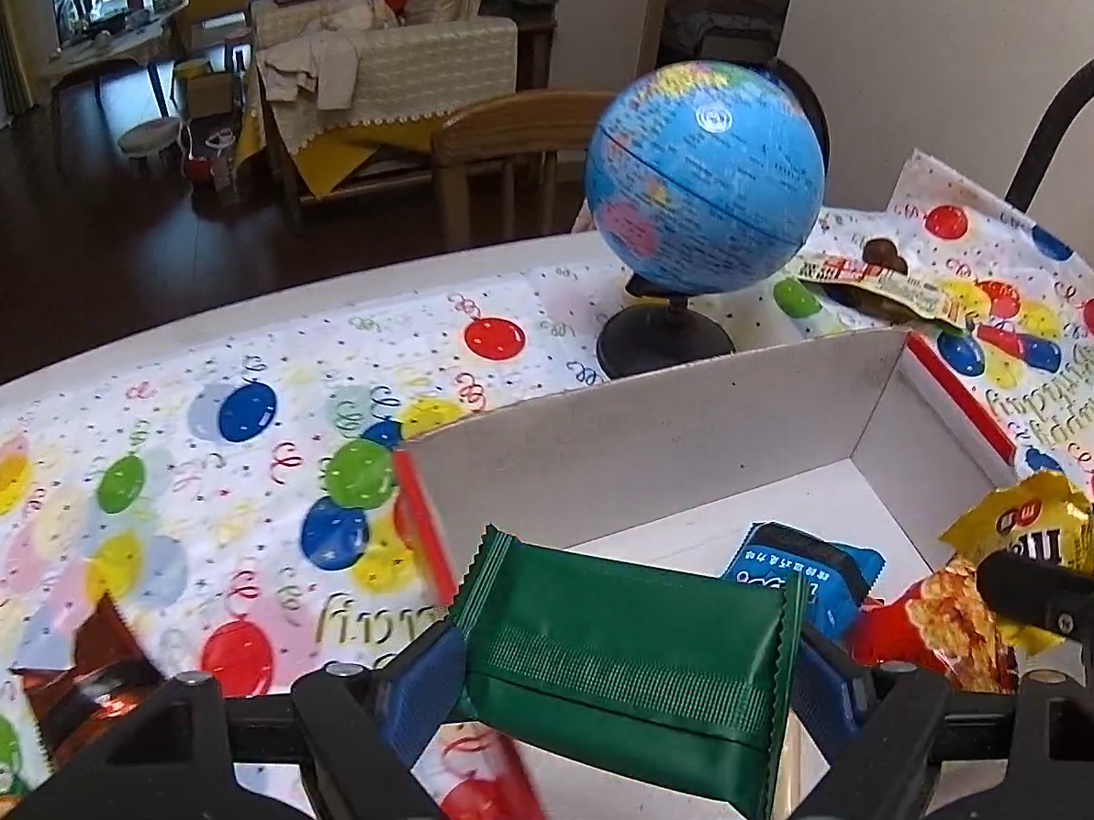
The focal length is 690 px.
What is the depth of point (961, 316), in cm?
51.9
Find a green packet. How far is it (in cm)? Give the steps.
Position in the image: (628, 665)
Edge pixels: (599, 770), (637, 564)
Size in the image = √((637 - 599)² + (770 - 564)²) = 209 px
True size ≈ 4.5 cm
Depth = focal length × true size / size in the image = 690 × 4.5 / 209 = 14.9 cm
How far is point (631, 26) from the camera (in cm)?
181.3
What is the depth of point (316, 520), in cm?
35.5
